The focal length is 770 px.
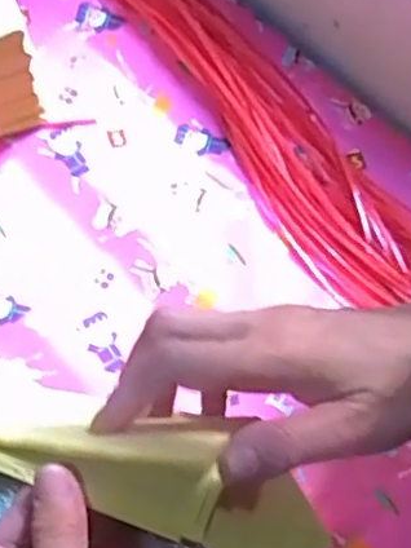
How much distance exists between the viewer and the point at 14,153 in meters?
0.781

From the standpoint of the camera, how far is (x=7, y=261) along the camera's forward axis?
2.385 ft

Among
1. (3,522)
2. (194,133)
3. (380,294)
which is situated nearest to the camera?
(3,522)

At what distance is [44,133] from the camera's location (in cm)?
79.1

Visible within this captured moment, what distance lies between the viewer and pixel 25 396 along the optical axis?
0.658 metres

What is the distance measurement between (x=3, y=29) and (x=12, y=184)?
13.7 centimetres

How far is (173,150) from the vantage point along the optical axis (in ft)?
2.566

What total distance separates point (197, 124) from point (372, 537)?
1.384 feet

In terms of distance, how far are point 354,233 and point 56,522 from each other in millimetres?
499

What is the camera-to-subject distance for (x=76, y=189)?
2.500ft

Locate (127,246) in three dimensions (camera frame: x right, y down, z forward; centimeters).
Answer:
(-7.4, -2.4, 73.4)

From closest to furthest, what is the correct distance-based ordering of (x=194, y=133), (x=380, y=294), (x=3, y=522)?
(x=3, y=522) → (x=380, y=294) → (x=194, y=133)

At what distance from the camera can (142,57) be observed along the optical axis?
2.706 ft

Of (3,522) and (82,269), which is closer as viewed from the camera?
(3,522)

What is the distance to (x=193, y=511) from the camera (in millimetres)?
292

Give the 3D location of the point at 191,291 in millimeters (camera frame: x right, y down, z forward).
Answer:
(-13, 18, 714)

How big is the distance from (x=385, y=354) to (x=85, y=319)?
43.1 cm

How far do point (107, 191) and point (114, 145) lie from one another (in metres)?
0.053

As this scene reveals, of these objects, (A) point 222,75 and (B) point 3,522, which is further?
(A) point 222,75

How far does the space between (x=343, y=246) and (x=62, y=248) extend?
0.257m

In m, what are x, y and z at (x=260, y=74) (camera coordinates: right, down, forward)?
(0.050, -0.186, 0.799)

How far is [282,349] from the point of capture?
303 mm
